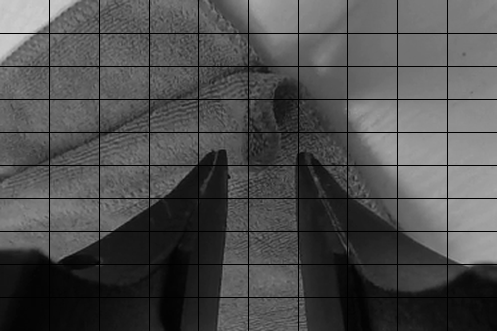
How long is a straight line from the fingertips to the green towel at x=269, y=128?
approx. 0.013 m
